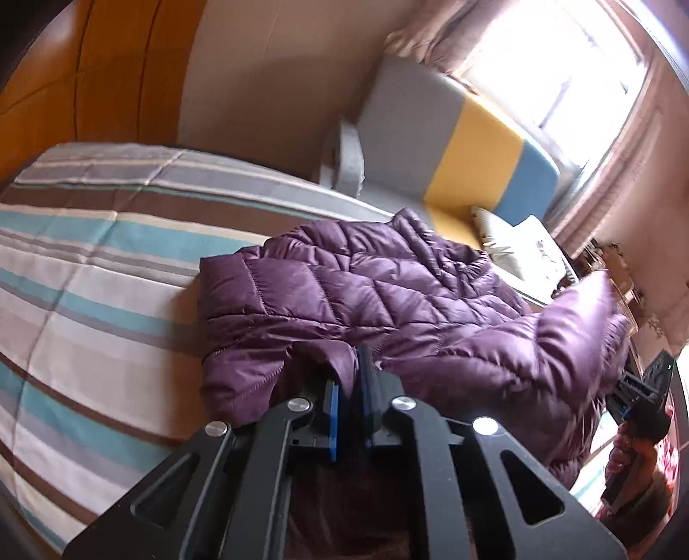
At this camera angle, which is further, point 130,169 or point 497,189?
point 497,189

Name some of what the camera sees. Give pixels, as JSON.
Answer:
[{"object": "bed", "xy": [86, 267]}]

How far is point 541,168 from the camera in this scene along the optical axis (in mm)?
932

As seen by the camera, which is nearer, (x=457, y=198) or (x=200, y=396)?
(x=200, y=396)

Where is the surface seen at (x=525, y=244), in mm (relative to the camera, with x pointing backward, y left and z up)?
(-780, -650, 153)

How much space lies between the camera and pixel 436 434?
6.0 cm

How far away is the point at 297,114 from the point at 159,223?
3.608ft

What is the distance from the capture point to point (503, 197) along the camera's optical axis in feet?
3.356

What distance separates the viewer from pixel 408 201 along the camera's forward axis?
0.954m

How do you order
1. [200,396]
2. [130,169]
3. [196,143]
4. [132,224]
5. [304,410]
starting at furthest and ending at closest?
1. [196,143]
2. [130,169]
3. [132,224]
4. [200,396]
5. [304,410]

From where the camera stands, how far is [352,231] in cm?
26.5

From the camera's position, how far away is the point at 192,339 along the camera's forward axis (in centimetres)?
18.0

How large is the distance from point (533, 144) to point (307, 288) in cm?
135.6

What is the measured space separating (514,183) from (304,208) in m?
1.128

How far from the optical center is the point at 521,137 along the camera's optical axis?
85.2cm

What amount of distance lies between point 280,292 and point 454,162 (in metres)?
1.023

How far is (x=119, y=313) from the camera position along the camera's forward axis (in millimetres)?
163

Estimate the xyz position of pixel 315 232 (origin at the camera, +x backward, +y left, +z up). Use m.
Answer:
(-0.251, 0.028, 0.053)
